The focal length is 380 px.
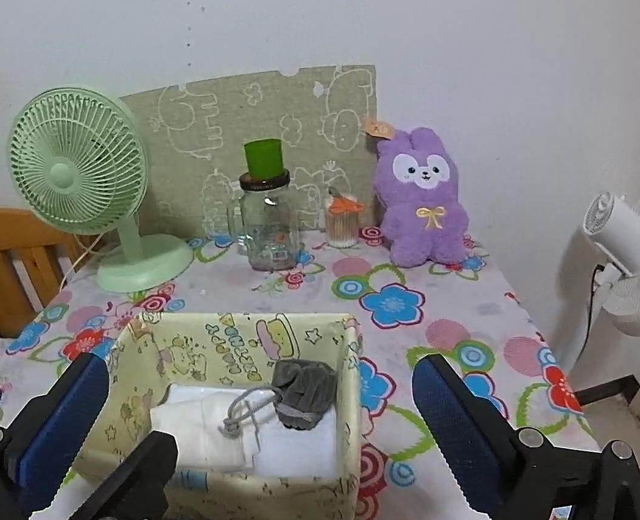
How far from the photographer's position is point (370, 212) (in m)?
0.671

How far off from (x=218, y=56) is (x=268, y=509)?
1.982 ft

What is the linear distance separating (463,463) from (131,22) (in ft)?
2.292

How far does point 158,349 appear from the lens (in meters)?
0.321

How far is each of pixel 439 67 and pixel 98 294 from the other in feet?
2.191

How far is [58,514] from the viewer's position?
0.206 m

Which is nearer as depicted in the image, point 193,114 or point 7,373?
point 7,373

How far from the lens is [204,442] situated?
0.861 feet

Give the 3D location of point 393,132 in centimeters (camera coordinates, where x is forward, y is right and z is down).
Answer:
(58.3, 12.5, -20.6)

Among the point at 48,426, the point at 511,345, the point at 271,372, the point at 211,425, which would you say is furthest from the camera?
the point at 511,345

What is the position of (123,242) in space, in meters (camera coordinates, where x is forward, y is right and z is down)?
(0.547, -0.315, -0.028)

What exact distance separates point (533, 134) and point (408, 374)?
0.522m

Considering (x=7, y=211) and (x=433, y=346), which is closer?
(x=433, y=346)

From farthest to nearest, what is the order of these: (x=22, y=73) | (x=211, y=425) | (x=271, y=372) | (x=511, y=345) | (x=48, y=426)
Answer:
1. (x=22, y=73)
2. (x=511, y=345)
3. (x=271, y=372)
4. (x=211, y=425)
5. (x=48, y=426)

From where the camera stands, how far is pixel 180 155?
0.609 m

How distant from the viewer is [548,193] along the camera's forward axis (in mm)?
652

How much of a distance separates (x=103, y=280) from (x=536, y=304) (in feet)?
2.960

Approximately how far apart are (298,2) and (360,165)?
0.961ft

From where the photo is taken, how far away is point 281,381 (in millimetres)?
292

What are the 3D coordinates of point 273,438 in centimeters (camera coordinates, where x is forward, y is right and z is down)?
(29.4, -3.5, 15.3)

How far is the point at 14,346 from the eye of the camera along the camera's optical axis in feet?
1.297

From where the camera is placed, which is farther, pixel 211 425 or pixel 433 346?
pixel 433 346

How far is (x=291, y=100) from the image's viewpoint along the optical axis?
0.572 metres
